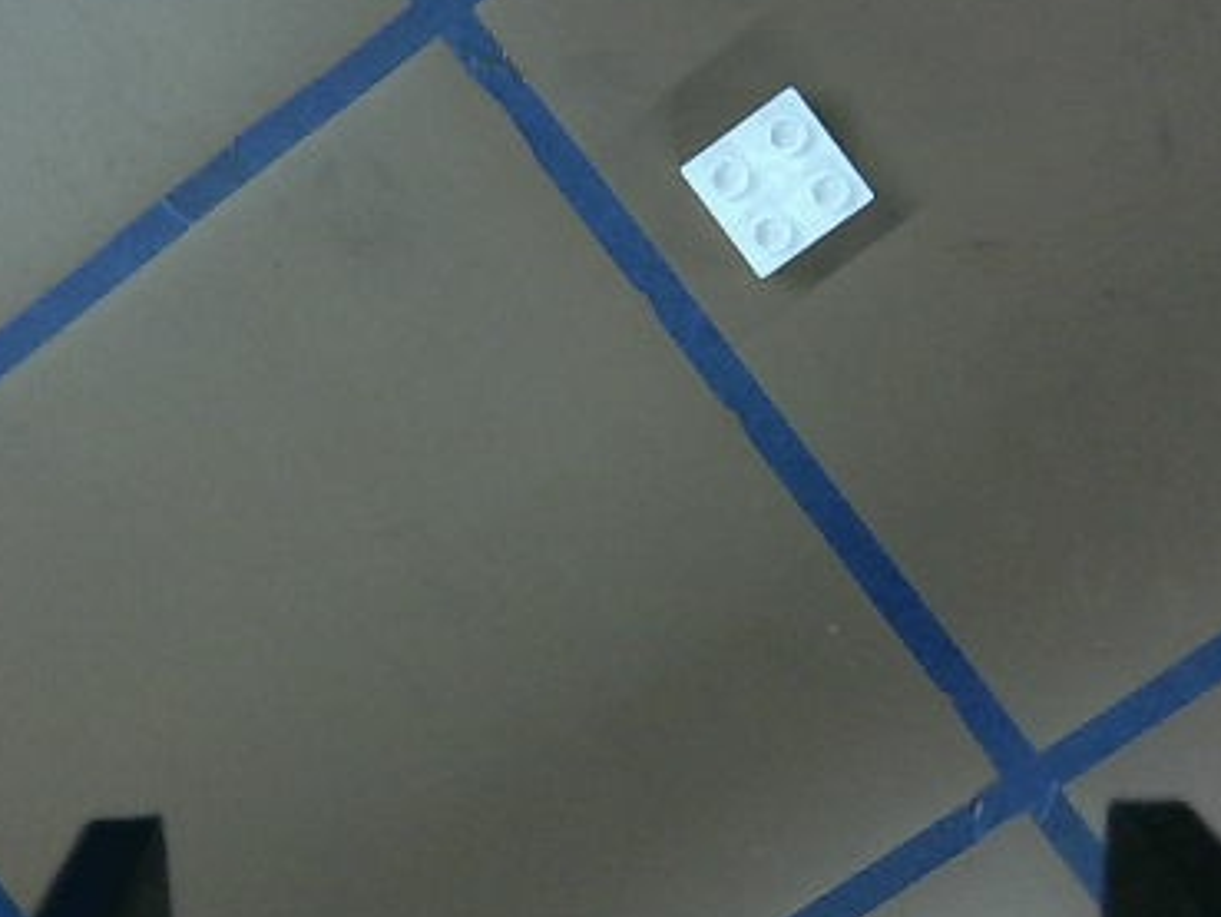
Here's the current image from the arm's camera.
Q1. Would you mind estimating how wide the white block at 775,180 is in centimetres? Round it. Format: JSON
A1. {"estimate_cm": 3}

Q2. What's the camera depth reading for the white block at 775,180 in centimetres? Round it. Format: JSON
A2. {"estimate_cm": 35}

